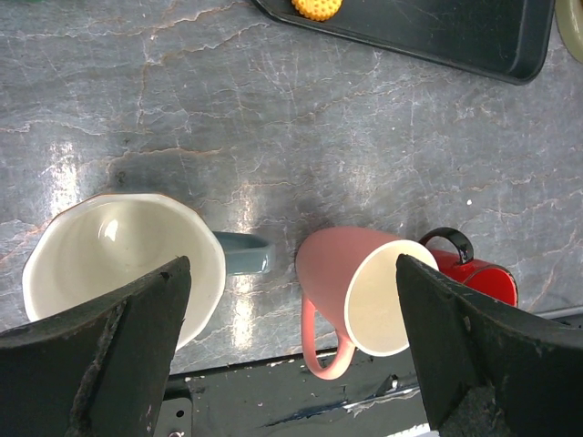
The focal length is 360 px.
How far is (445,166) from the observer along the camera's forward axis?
1.244ft

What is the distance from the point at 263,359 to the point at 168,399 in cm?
8.5

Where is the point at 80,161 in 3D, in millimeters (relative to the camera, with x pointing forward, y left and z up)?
(241, 147, 39)

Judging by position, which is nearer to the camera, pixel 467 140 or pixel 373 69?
pixel 373 69

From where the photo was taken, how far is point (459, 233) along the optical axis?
0.30m

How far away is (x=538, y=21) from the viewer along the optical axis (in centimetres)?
38.3

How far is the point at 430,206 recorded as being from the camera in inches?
14.91

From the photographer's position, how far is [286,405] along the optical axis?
1.115ft

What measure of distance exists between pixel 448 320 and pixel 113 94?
0.25 meters

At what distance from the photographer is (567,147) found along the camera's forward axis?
46.4cm

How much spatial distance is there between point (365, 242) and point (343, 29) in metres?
0.19

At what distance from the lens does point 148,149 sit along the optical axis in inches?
10.13

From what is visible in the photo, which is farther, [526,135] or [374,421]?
[526,135]

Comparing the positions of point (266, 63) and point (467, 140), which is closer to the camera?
point (266, 63)

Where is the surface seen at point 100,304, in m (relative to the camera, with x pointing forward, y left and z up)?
(0.095, 0.052, -0.023)

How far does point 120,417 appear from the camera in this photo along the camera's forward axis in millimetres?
92

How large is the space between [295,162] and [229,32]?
0.11m

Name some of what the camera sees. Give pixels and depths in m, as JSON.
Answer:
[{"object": "red mug", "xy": [474, 273], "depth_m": 0.302}, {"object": "whitish mug", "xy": [118, 259], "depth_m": 0.258}, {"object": "pink mug", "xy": [360, 291], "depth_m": 0.286}]
